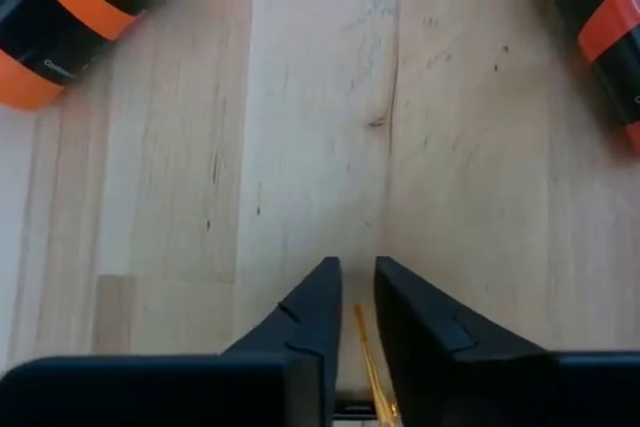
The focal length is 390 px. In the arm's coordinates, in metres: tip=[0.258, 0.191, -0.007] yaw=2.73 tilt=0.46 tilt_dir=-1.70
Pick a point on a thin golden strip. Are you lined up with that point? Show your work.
Thin golden strip: pixel (365, 326)
Spot straight below the gripper: (365, 276)
Error right in the picture ≈ 0.000 m
Error up in the picture ≈ -0.014 m
Picture right, in the arm's axes = (cos(yaw), sin(yaw)) = (cos(2.73), sin(2.73)) = (-0.916, 0.400)
Picture up, in the arm's axes = (-sin(yaw), cos(yaw)) = (-0.400, -0.916)
Move = error right × picture right + error up × picture up = 0.000 × (-0.916, 0.400) + (-0.014) × (-0.400, -0.916) = (0.006, 0.013) m
Target = tip + move = (0.258, 0.191) + (0.006, 0.013) = (0.264, 0.204) m
Length of the move = √(0.006² + 0.013²) = 0.014 m
Lined up (within 0.02 m)? 0.014 < 0.02, so yes
